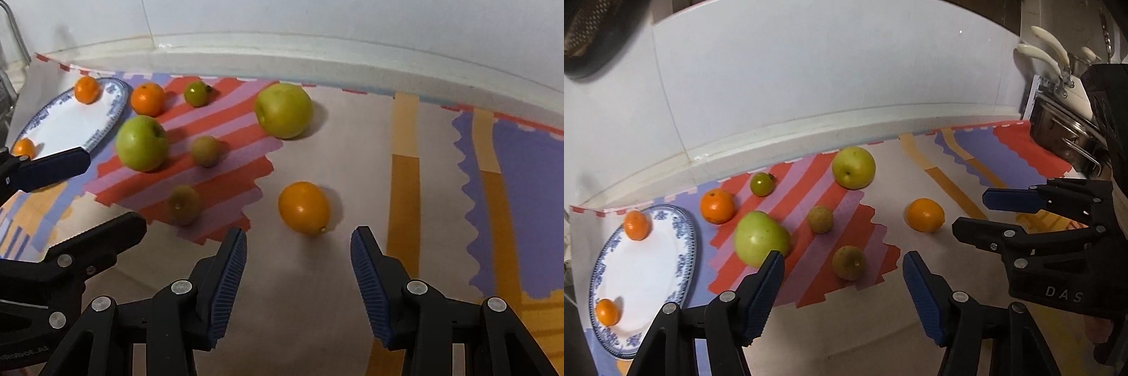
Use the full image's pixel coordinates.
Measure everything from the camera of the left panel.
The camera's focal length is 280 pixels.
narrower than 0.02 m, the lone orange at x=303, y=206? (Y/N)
N.
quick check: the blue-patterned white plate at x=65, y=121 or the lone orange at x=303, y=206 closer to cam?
The lone orange sits closer.
